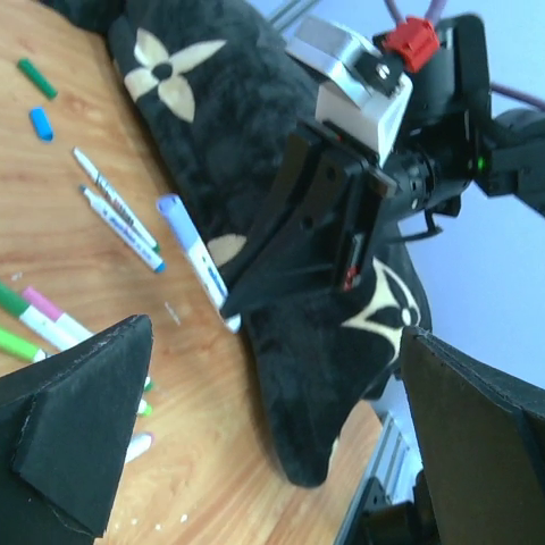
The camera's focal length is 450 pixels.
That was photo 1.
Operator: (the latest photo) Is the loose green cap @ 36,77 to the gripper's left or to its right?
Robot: Hmm, left.
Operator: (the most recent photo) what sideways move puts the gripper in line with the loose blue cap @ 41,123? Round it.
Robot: 23 cm to the left, approximately.
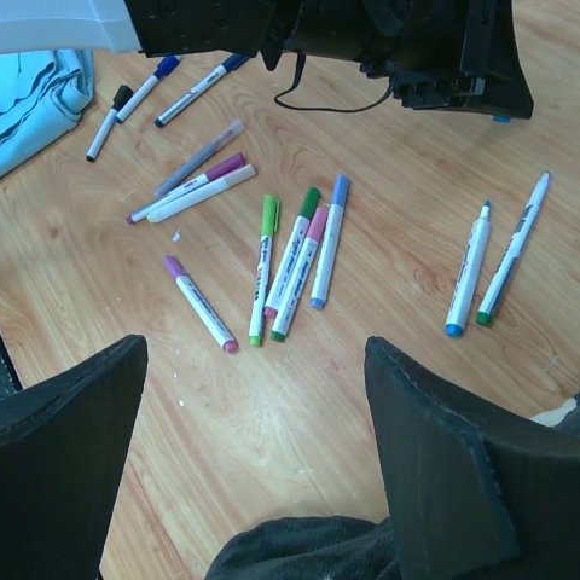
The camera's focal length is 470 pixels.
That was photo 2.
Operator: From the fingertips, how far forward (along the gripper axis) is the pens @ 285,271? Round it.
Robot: 19 cm or so.
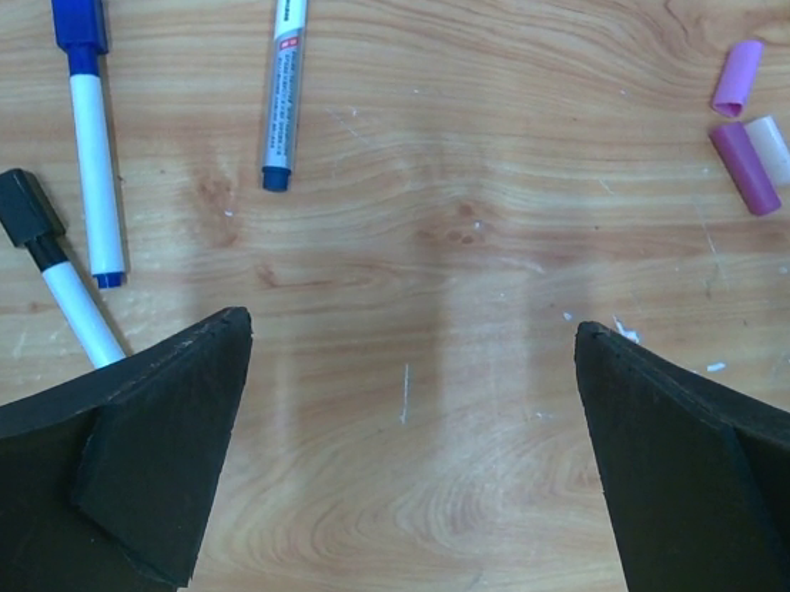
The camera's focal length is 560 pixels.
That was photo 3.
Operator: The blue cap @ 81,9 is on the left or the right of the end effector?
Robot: Left.
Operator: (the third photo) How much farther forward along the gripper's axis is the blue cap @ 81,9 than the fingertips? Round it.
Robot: 10 cm more.
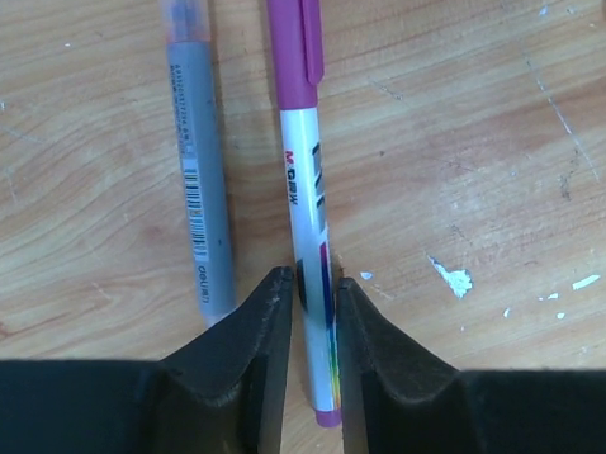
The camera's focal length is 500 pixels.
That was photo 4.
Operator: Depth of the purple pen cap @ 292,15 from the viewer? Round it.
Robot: Roughly 12 cm.
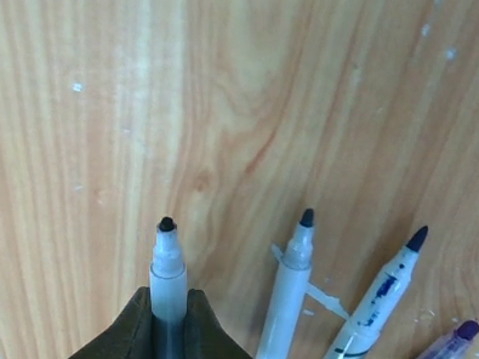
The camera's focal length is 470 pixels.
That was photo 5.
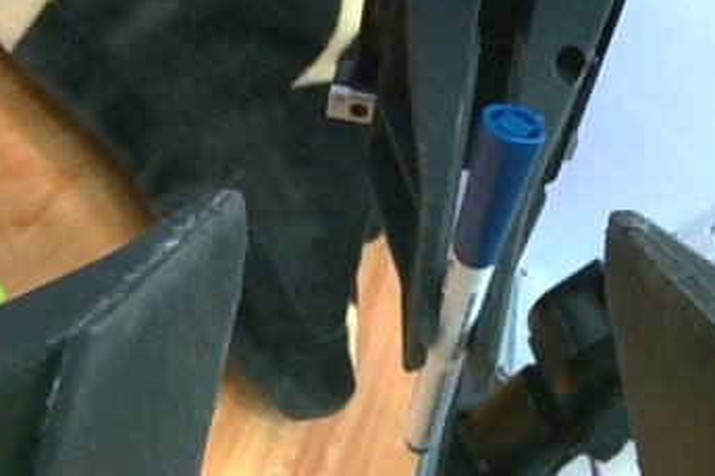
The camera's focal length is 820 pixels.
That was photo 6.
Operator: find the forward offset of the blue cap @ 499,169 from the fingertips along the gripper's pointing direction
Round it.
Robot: 1 cm more.
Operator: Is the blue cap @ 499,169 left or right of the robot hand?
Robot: Right, I think.
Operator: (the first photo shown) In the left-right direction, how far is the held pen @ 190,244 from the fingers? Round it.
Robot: 5 cm to the left to line up with the held pen @ 190,244.
